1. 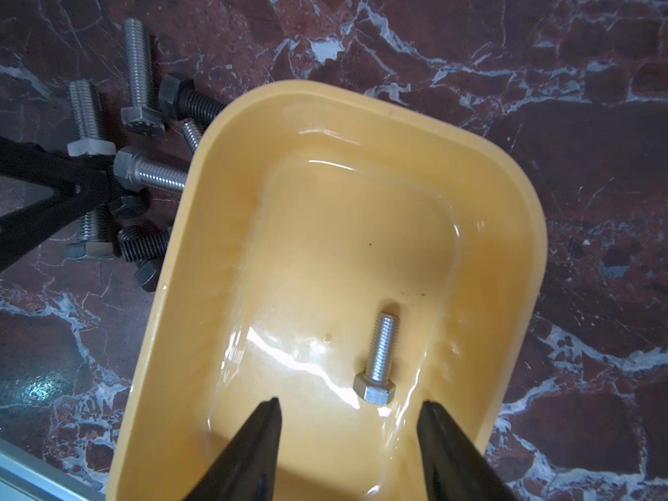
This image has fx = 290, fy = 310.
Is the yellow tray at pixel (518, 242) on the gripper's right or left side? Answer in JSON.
{"result": "right"}

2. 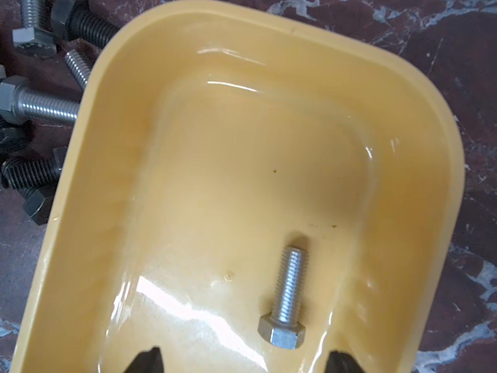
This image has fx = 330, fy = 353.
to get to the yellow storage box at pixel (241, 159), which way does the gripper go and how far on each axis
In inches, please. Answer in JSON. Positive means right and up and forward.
{"right_in": -0.1, "up_in": 0.2, "forward_in": 4.9}

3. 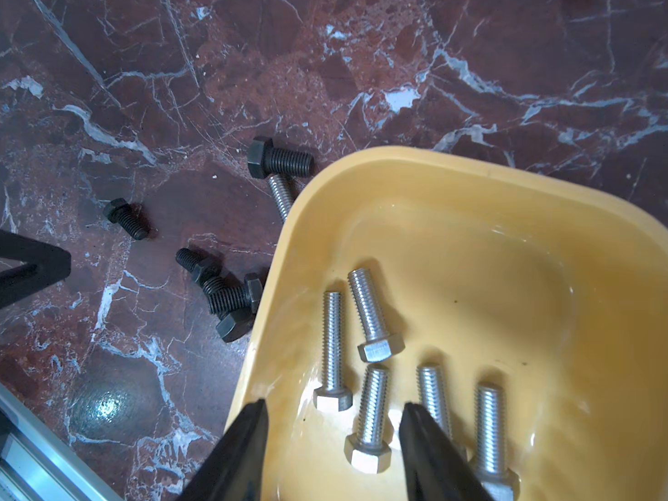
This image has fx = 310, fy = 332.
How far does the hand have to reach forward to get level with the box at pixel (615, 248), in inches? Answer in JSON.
{"result_in": 1.9}

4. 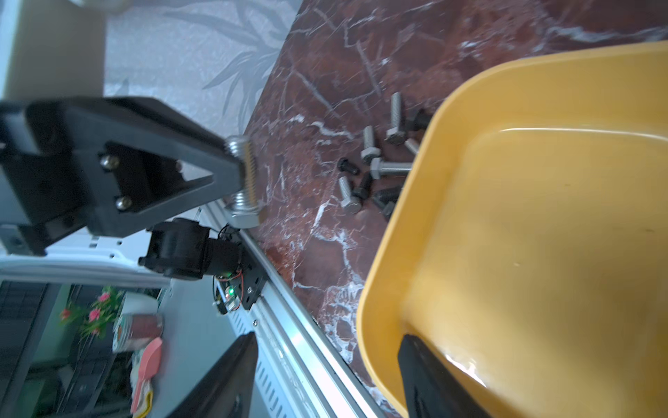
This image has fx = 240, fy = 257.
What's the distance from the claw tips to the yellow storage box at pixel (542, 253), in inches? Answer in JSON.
{"result_in": 7.3}

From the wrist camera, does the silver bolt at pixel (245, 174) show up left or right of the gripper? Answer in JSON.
{"result": "left"}

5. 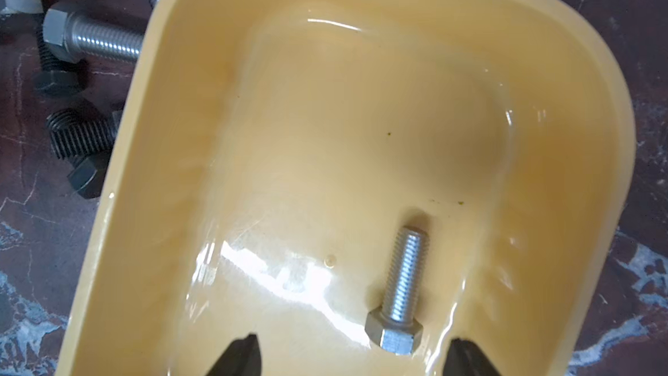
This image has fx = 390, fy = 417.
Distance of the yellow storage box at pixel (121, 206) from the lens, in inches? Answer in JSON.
{"result_in": 5.4}

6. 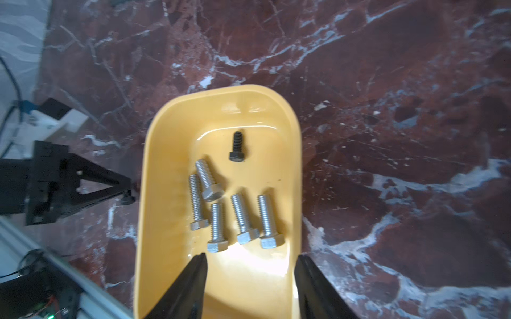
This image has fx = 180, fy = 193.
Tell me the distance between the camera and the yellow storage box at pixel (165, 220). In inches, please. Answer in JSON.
{"result_in": 8.4}

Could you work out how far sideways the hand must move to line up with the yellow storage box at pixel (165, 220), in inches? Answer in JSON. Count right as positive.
{"right_in": -4.0}

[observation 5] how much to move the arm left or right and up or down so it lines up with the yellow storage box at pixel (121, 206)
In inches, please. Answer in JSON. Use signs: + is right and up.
{"right_in": -3.2, "up_in": 0.2}

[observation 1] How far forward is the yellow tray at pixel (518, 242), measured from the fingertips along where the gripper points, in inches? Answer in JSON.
{"result_in": 2.4}

